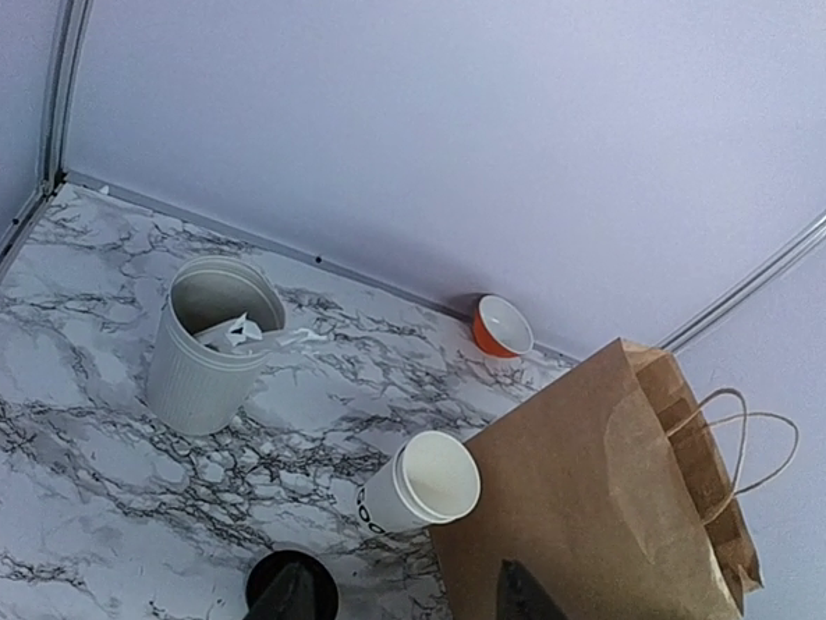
<question>How far is the bag at (596, 500) from where the fingertips are? Round it. Write numbers in words.</question>
<answer>thirty-two centimetres</answer>
<question>gripper has to go left to reach the white cup at (429, 484)? Reply YES or NO.</question>
<answer>NO</answer>
<question>Report the distance the white cup at (429, 484) lies ahead of the fingertips along the gripper's heading. Round it. Write numbers in words.</question>
<answer>twenty-six centimetres</answer>
